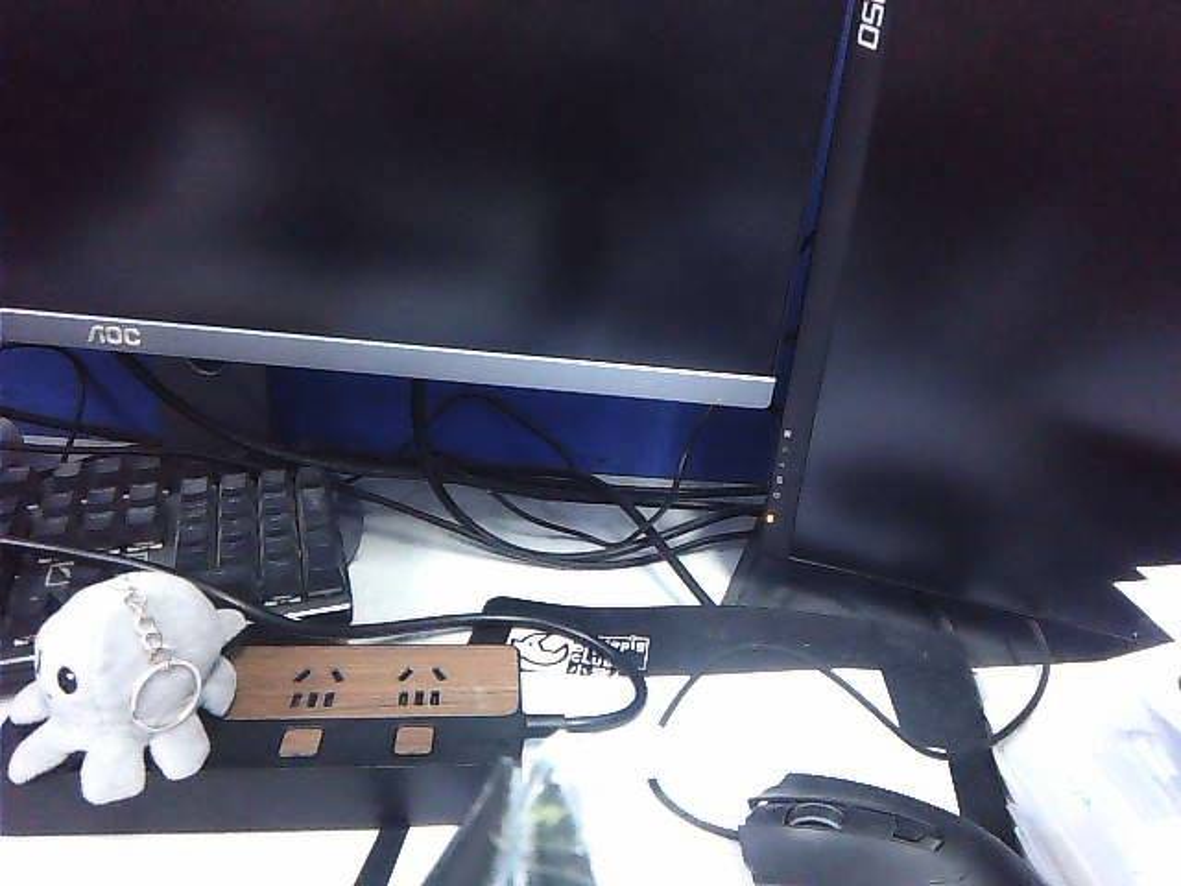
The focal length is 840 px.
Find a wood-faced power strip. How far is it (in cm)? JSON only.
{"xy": [379, 682], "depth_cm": 35.3}
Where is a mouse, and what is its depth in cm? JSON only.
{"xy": [868, 833], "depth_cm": 30.5}
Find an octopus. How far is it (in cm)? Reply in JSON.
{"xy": [117, 709], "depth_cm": 28.5}
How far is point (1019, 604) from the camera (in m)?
0.443
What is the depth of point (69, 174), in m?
0.361
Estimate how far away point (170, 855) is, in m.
0.306
